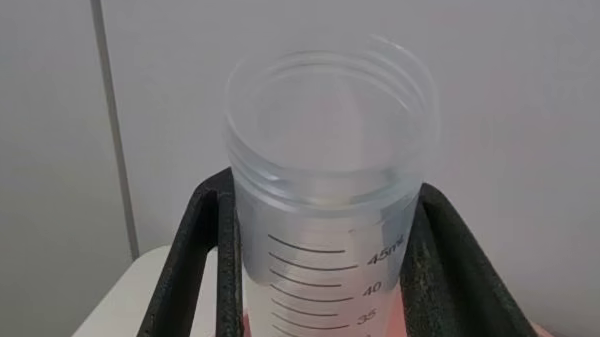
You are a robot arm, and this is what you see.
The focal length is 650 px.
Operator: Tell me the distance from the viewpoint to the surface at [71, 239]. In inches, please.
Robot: It's 17.2 inches away.
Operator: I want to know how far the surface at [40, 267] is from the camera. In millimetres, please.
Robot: It's 472 millimetres away.
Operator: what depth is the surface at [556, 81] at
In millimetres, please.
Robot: I'd estimate 274 millimetres.
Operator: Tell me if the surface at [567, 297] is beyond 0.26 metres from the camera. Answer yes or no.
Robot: Yes.
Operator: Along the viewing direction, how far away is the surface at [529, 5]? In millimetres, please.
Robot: I'd estimate 261 millimetres.
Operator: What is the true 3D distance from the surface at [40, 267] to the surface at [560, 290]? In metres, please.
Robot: About 0.357 metres.
